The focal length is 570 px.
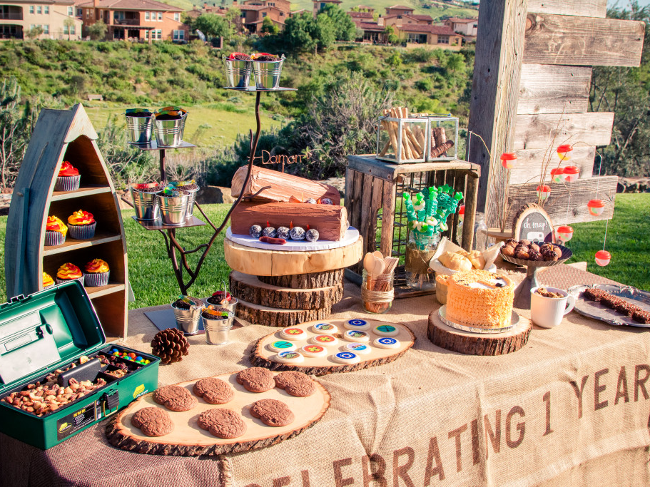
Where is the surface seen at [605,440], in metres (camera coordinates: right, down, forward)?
(1.17, 0.82, 2.42)

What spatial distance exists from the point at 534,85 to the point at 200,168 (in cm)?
1085

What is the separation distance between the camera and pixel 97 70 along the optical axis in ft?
105

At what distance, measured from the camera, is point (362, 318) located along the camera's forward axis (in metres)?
2.64

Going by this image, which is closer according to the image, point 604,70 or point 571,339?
point 571,339

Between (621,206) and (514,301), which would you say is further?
(621,206)

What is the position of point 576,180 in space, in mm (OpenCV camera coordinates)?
(1807, -456, 4147)

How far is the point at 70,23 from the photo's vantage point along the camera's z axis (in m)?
36.8

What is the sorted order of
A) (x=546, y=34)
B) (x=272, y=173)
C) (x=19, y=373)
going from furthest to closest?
1. (x=546, y=34)
2. (x=272, y=173)
3. (x=19, y=373)

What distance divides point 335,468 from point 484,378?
69 centimetres

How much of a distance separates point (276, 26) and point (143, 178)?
31981 millimetres

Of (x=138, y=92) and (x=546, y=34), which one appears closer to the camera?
(x=546, y=34)

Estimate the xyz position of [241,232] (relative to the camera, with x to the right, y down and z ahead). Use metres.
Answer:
(-0.38, -0.05, 2.64)

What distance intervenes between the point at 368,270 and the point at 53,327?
4.44ft

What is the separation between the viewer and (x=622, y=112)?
740 inches

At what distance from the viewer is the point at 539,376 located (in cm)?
222

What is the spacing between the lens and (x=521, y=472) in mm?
2161

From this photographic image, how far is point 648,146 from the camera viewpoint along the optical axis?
1711cm

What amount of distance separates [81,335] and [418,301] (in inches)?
63.1

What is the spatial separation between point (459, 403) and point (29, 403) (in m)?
1.39

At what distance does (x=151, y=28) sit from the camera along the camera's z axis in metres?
40.3

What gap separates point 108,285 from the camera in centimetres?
235

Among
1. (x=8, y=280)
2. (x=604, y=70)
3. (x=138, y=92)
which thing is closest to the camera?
(x=8, y=280)
